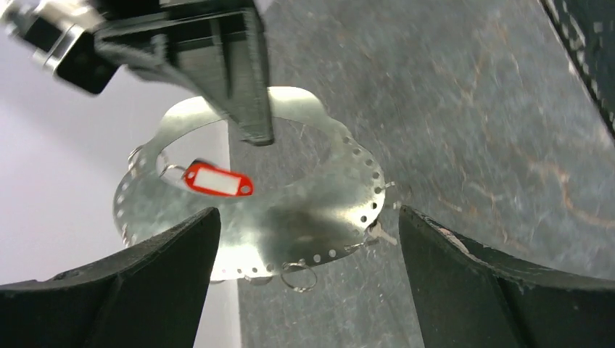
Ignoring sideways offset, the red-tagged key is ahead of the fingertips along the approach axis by 2.1 inches.
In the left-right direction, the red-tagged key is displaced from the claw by 2.5 inches left.
